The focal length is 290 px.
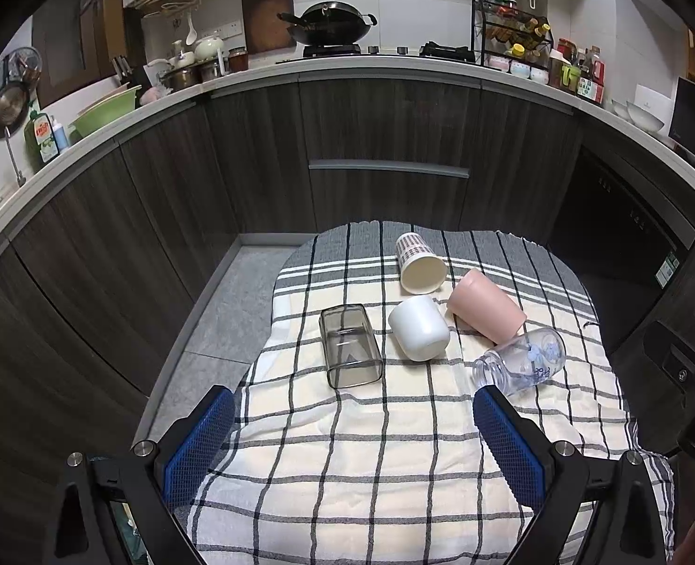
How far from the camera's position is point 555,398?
29.9 cm

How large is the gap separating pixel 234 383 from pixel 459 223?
102.0 cm

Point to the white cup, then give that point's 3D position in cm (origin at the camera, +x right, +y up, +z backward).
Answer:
(419, 327), at (8.6, -5.3, -33.5)

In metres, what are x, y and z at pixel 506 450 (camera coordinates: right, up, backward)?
(0.051, -0.053, -0.071)

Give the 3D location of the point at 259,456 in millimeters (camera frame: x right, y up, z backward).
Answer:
(-103, -199, -279)

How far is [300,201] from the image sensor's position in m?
1.13

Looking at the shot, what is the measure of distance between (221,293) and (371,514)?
110.2cm

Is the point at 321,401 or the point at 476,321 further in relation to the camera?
the point at 476,321

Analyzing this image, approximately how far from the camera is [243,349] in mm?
959

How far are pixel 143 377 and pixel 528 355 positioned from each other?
3.187 ft

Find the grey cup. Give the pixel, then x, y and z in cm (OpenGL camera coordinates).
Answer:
(350, 346), at (0.4, -8.6, -38.2)

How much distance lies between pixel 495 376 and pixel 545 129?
3.030 feet

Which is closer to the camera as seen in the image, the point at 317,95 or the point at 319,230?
the point at 317,95

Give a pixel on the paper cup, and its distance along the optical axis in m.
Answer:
[419,268], 0.420 m

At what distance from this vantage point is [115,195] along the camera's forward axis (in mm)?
563

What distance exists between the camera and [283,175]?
1.06 metres

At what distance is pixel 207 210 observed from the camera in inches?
39.89

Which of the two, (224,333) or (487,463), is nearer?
(487,463)

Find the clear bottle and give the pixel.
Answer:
[519,359]

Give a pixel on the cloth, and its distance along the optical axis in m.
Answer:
(357, 457), 0.277 m

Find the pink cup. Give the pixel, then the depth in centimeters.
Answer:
(487, 303), 35.4 centimeters

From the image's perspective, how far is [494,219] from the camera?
1026mm

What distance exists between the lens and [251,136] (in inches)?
37.33
